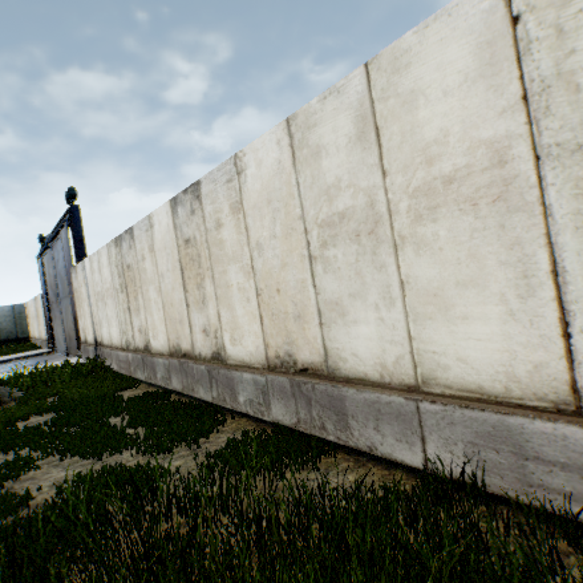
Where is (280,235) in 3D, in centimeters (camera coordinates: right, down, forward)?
(-14, -68, 508)

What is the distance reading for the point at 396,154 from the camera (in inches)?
142

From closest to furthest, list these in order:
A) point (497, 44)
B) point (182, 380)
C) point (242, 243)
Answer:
point (497, 44) < point (242, 243) < point (182, 380)

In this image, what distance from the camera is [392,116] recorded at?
11.7 feet

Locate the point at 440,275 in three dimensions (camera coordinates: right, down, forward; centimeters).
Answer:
(119, -13, 345)

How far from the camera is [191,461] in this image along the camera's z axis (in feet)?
17.0

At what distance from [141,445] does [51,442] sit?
5.78 feet

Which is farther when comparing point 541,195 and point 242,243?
point 242,243

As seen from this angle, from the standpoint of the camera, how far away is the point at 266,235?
533cm

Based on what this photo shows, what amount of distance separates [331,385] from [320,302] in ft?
3.00

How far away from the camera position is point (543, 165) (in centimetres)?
273

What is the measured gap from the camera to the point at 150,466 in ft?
16.3

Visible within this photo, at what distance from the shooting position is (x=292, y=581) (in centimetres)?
222

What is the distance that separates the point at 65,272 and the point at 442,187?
1883 cm

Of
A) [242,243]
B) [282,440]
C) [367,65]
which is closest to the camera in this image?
[367,65]

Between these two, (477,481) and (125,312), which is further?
(125,312)

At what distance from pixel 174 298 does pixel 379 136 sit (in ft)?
18.1

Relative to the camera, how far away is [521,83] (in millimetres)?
2759

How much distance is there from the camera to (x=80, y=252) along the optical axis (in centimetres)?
1662

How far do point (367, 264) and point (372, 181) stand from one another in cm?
78

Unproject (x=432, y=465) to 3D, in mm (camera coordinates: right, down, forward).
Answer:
(1115, 1381, 3480)

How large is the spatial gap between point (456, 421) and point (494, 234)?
4.99 ft
